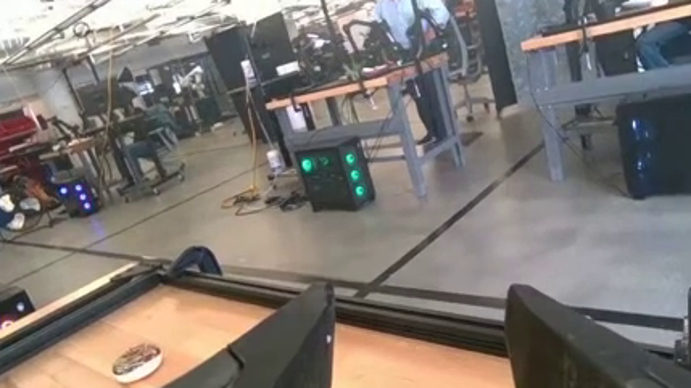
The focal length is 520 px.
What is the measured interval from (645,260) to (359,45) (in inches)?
97.64

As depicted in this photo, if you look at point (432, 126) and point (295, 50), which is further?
point (432, 126)

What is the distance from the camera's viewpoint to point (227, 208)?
4.608 m

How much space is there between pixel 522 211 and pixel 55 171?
443.6 centimetres

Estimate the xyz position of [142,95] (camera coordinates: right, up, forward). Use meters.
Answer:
(-1.973, 0.951, 5.263)

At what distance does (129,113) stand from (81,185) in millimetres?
860

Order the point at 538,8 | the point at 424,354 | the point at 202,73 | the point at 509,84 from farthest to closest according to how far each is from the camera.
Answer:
1. the point at 202,73
2. the point at 509,84
3. the point at 538,8
4. the point at 424,354

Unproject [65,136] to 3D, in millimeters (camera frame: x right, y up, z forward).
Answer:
(-2683, 549, 5179)

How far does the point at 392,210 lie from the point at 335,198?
51.5 cm

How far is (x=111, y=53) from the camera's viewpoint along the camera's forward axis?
5.144 metres

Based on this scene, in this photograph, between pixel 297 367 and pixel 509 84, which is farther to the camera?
pixel 509 84

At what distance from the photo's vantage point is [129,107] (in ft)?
17.227

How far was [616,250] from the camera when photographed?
2.216 metres

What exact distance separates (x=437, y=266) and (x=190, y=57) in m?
3.682

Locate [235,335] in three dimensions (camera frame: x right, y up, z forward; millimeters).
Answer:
(-118, -153, 561)

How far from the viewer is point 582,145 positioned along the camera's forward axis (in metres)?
3.634

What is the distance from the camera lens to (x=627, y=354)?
0.069 meters

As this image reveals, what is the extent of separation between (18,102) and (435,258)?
4.335 metres

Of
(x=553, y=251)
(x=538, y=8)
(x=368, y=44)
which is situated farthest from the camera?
(x=538, y=8)

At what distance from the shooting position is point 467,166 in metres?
4.011

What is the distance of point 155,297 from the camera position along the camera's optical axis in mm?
752

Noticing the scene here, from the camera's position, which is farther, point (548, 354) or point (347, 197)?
point (347, 197)

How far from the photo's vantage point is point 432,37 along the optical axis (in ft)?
13.363
